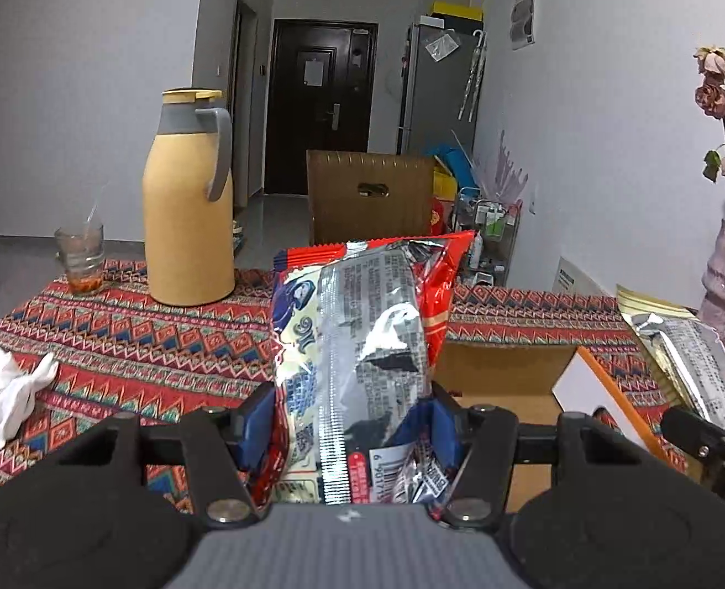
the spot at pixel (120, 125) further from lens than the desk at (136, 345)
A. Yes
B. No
A
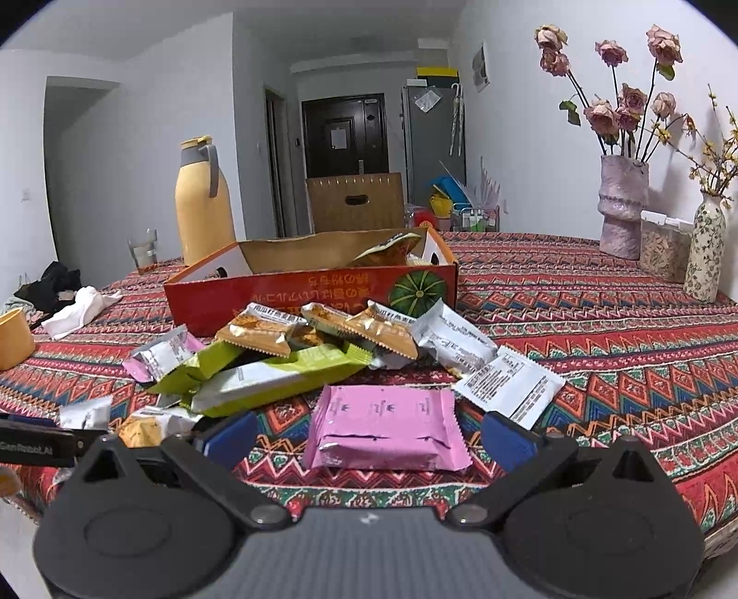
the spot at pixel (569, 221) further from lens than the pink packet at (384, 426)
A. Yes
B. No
A
